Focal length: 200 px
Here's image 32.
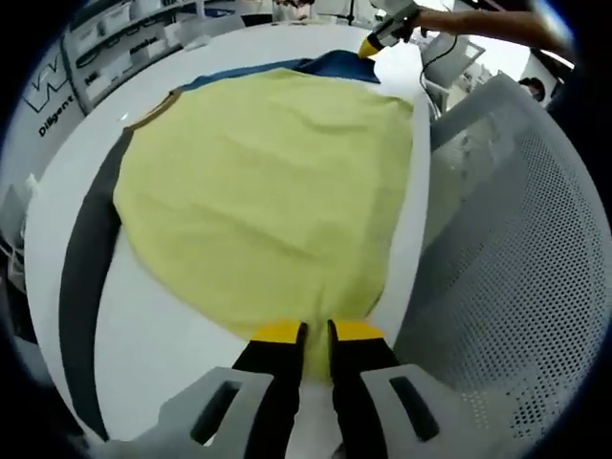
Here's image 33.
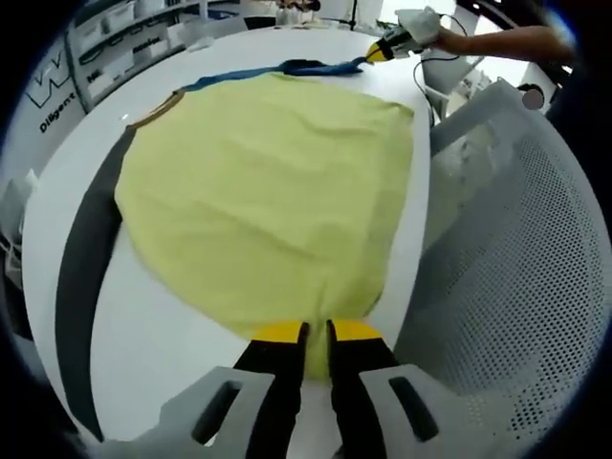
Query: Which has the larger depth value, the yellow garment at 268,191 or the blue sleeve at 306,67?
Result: the blue sleeve
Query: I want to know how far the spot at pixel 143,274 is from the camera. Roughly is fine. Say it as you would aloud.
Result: five inches
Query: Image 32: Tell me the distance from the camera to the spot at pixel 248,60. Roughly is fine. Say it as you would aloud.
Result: fourteen inches
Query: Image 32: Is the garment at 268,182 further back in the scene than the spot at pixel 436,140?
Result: no
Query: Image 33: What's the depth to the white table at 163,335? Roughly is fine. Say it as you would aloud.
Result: four inches
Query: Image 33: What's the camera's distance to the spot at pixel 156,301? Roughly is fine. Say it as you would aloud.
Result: five inches
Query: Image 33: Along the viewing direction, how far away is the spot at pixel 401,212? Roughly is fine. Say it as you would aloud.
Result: seven inches
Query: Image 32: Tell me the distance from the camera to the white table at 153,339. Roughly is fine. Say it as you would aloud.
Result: four inches
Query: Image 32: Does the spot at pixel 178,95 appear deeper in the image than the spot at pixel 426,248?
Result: yes
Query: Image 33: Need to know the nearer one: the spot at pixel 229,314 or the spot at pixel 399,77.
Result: the spot at pixel 229,314
